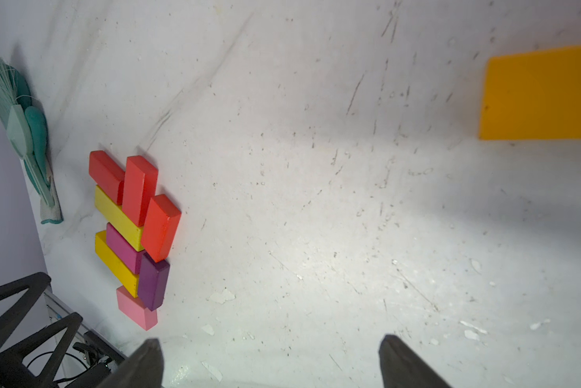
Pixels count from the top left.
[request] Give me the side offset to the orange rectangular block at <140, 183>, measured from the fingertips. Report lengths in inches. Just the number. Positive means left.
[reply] 4.8
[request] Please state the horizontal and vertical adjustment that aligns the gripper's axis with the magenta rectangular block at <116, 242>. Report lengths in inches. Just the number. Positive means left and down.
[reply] 6.9, 3.4
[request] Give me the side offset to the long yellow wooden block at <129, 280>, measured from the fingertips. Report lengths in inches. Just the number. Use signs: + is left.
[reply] 6.4
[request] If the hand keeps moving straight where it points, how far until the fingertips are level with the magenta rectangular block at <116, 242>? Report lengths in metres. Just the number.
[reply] 0.188
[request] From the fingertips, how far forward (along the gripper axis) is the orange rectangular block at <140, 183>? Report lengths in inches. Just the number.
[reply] 6.5
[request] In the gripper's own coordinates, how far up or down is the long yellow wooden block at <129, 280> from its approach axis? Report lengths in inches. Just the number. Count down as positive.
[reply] 5.0
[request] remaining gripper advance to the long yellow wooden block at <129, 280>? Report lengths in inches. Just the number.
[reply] 6.8
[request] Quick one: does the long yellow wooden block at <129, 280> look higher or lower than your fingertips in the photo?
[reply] higher
